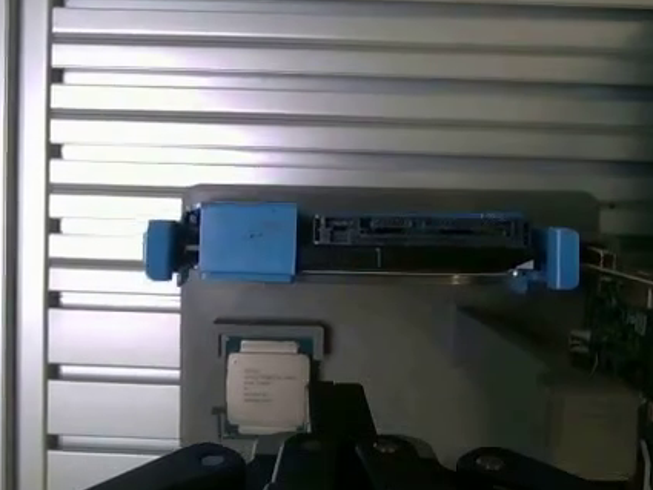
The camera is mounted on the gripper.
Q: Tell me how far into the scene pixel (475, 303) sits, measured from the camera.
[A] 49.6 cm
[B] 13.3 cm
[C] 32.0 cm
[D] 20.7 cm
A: [C]
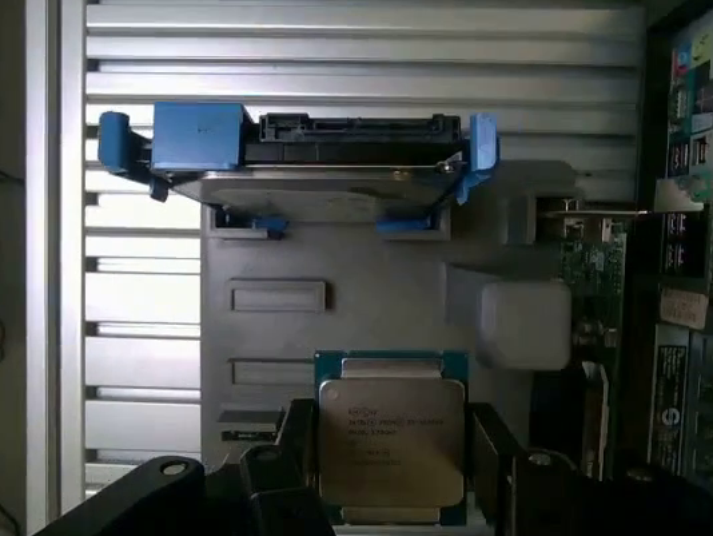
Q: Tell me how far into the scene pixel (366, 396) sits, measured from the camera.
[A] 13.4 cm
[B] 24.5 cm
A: [A]
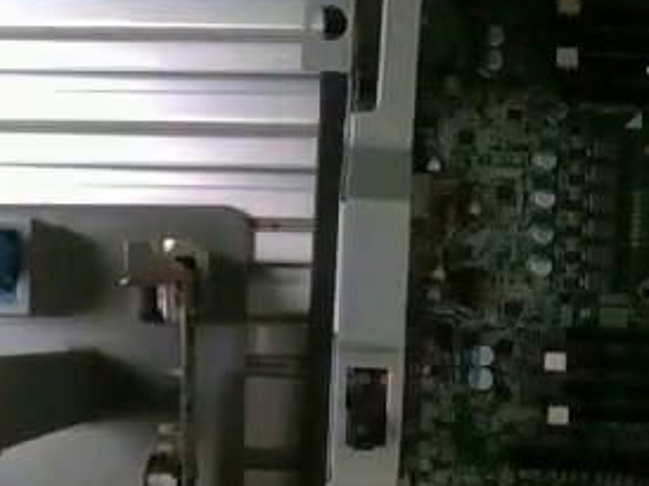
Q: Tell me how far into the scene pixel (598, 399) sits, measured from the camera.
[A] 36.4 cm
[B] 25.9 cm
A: [A]
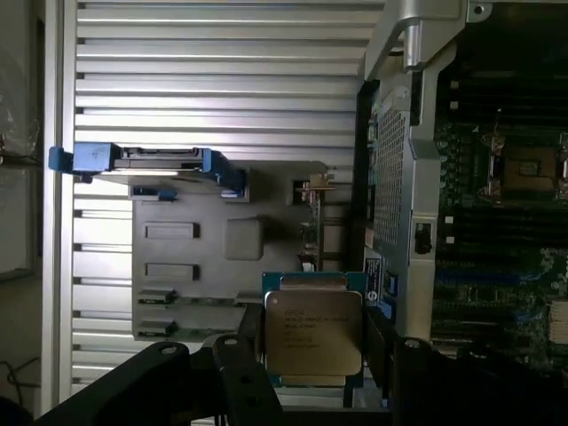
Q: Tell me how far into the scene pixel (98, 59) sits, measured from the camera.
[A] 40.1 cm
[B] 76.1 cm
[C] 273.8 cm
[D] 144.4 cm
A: [A]
